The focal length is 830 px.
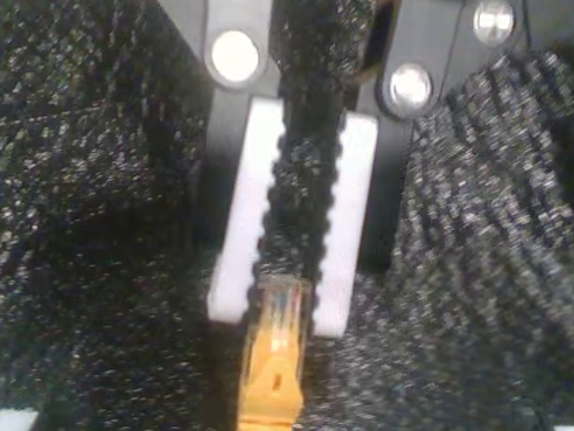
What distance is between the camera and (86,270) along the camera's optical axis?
1.459ft

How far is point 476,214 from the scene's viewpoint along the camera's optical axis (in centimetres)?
47.2

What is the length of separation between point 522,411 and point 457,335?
0.178 feet

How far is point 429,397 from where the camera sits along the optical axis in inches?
17.86

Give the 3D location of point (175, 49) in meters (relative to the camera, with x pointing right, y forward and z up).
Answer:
(-0.062, 0.468, 0.092)

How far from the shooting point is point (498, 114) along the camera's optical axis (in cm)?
48.3

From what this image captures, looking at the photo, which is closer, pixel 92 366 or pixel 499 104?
pixel 92 366

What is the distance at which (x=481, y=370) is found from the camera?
45.9cm

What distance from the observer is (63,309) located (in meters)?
0.440

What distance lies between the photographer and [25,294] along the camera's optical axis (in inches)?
17.28

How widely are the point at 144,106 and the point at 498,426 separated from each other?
0.262 metres

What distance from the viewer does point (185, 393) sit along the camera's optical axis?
1.437ft

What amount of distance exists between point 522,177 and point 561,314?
81mm

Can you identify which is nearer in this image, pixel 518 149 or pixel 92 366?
pixel 92 366

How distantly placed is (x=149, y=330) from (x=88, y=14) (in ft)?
0.584

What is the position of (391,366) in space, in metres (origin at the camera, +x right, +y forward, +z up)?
(0.057, 0.454, -0.082)

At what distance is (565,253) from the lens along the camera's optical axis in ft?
1.560

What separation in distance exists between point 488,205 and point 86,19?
0.248 m

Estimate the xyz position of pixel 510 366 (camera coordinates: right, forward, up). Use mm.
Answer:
(124, 462, -84)

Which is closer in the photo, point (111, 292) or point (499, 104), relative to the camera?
point (111, 292)
